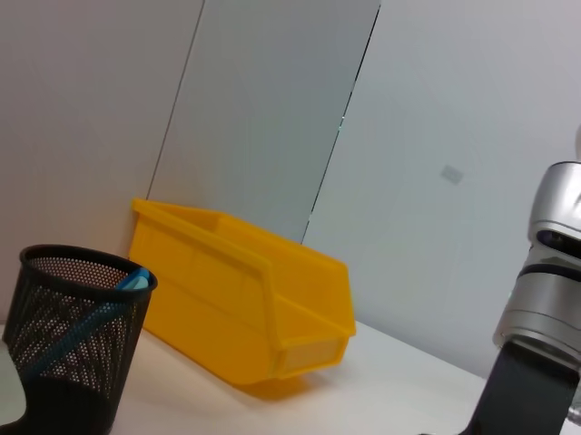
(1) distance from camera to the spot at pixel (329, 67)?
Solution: 32 in.
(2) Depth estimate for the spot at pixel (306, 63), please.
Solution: 29 in.
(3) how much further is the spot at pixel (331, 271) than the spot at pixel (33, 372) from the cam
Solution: 10 in.
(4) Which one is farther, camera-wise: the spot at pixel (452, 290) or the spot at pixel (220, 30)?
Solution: The spot at pixel (452, 290).
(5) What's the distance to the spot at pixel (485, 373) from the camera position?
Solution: 32 in.
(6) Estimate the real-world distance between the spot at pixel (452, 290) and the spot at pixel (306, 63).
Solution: 15 in.
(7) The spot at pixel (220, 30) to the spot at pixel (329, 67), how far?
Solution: 10 in.
